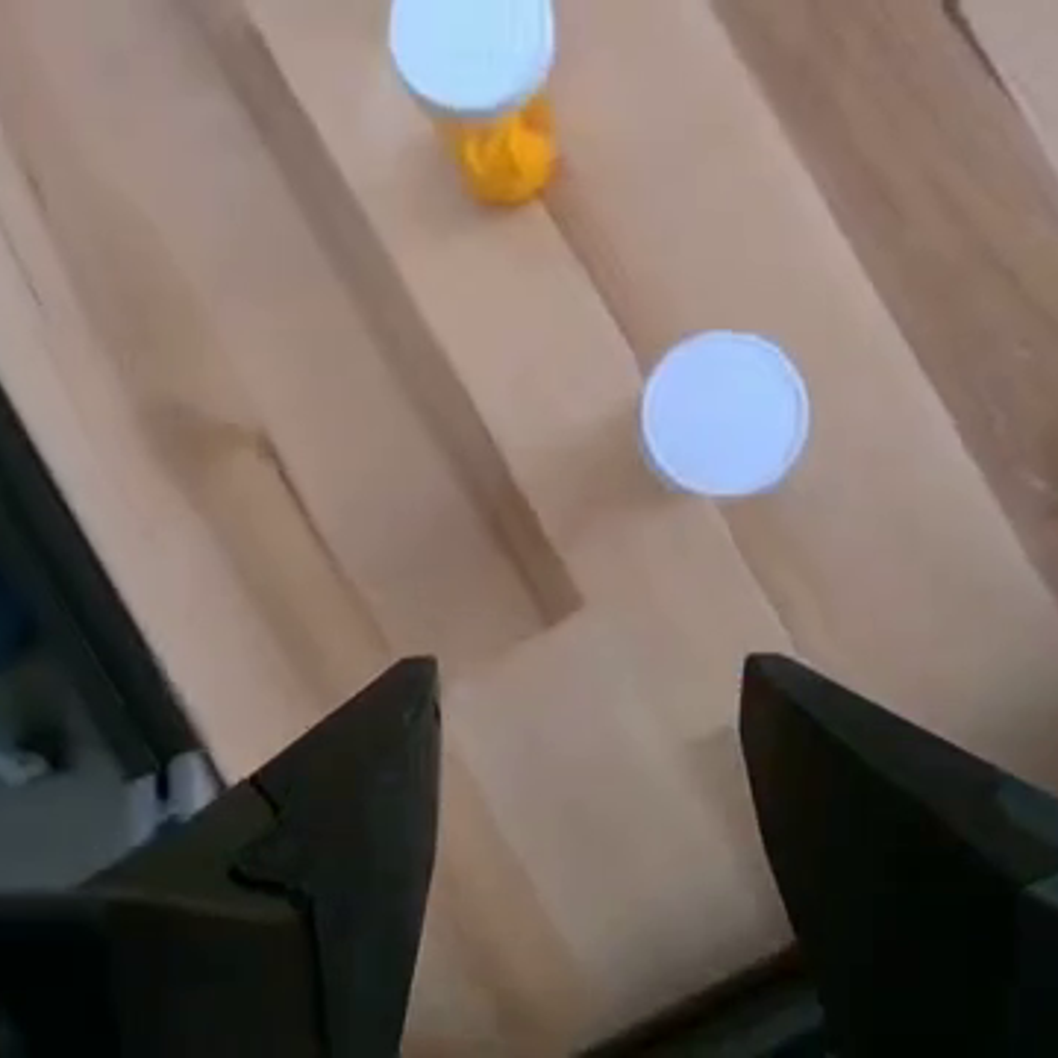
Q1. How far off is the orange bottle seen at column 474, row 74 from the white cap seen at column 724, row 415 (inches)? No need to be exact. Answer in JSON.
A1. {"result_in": 3}

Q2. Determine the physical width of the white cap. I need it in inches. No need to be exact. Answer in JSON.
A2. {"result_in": 1}

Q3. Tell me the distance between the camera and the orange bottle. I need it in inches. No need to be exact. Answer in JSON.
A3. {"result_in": 6}

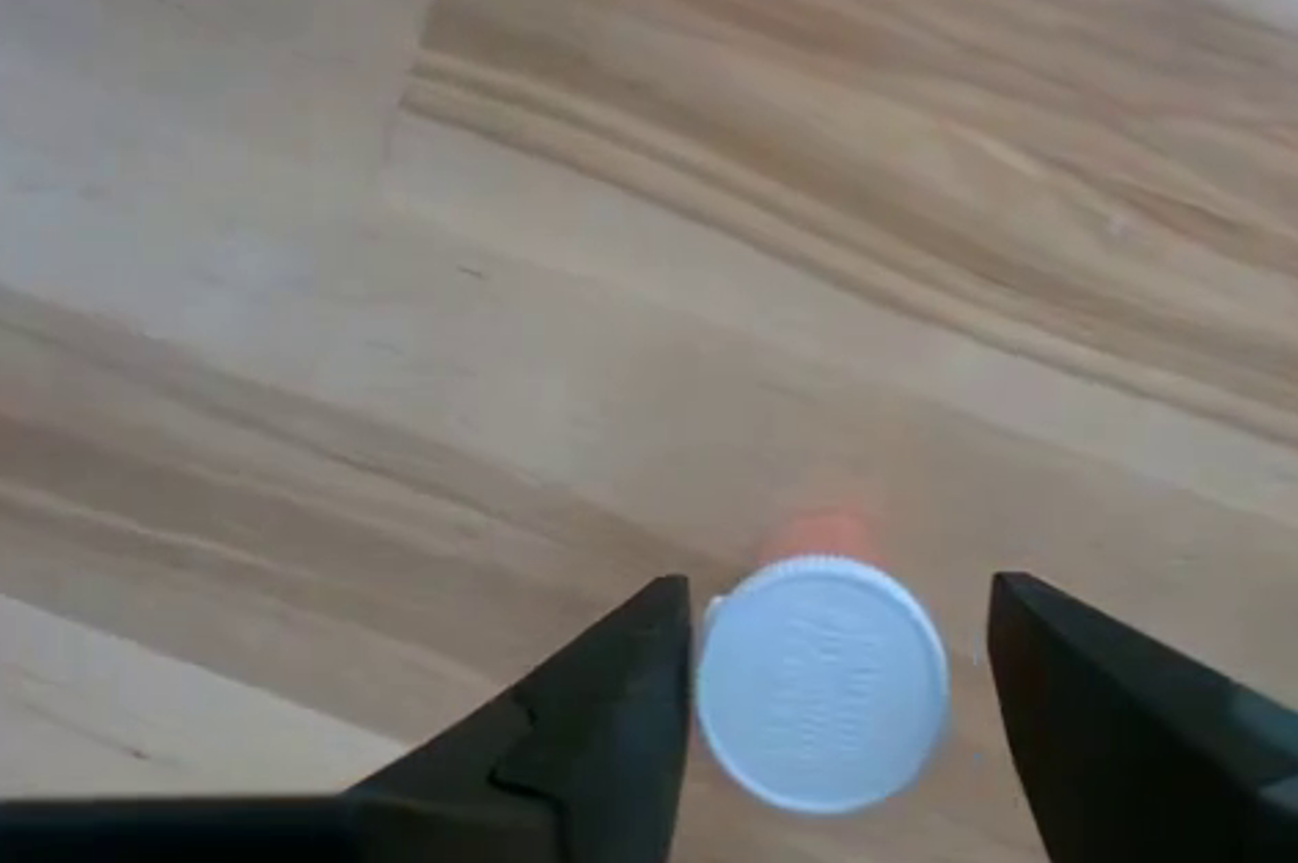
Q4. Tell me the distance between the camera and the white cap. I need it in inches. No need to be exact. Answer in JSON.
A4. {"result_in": 3}

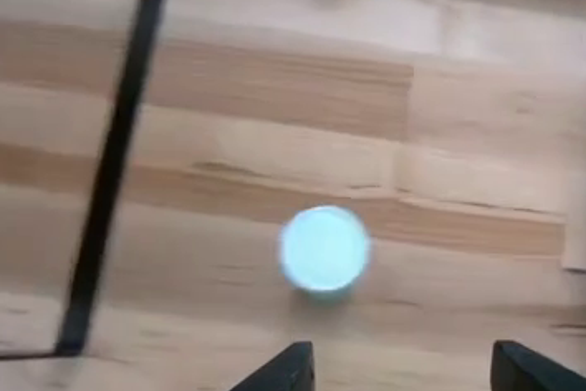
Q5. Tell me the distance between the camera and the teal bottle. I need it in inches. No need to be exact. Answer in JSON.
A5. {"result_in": 6}

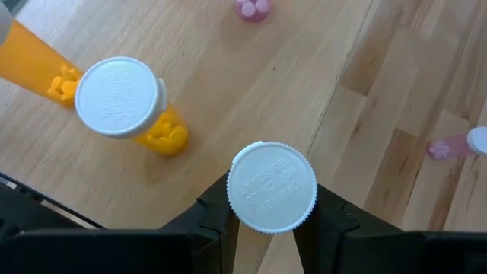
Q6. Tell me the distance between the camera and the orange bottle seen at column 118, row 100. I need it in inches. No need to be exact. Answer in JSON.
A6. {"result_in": 3}

